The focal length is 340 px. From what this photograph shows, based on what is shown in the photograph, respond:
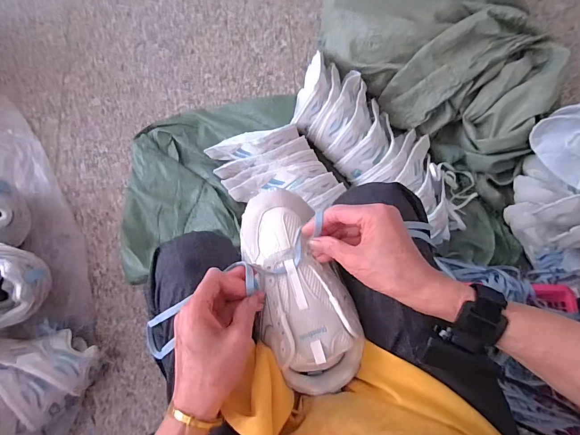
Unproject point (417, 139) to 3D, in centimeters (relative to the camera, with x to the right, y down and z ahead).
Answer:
(30.9, -18.9, 83.0)

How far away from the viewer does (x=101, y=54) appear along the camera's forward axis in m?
0.95

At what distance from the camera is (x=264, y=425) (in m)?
0.30

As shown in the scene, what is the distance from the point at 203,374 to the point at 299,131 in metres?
0.63

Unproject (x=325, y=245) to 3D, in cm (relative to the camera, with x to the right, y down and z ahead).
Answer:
(3.8, 3.0, 36.8)

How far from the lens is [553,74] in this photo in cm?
72.0

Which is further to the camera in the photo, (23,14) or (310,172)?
(23,14)

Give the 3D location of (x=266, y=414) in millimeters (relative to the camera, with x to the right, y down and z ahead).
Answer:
(-21, 178, 309)

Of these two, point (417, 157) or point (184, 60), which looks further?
point (184, 60)

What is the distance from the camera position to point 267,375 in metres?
0.34

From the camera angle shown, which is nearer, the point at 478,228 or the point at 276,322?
the point at 276,322

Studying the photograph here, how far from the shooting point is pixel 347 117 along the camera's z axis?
75.3cm

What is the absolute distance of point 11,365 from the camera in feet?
2.09

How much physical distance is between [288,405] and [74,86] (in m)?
0.97

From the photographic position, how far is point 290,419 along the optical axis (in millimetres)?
358

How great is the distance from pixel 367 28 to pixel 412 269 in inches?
27.41

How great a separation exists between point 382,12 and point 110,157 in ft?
2.44

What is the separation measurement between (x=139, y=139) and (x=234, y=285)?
643mm

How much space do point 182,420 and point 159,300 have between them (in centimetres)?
16.5

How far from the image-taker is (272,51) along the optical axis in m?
0.96

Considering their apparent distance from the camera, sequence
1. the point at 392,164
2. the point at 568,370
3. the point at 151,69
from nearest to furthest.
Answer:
the point at 568,370, the point at 392,164, the point at 151,69

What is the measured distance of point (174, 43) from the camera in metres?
0.96

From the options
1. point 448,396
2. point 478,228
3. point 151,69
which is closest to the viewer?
point 448,396
